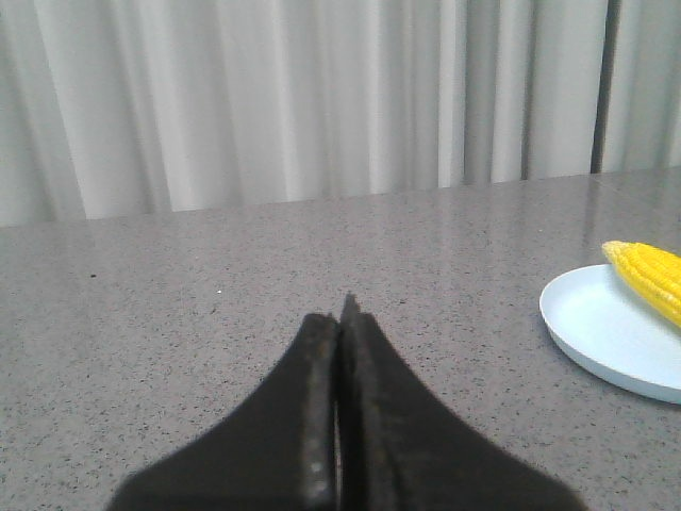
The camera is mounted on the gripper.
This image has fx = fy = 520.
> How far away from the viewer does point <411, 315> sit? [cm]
47.2 cm.
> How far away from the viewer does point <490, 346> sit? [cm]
42.1 cm.
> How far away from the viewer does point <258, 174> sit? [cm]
79.4 cm.
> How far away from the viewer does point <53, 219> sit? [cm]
80.5 cm.
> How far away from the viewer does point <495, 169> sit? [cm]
82.2 cm.
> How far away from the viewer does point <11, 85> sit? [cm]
72.8 cm.
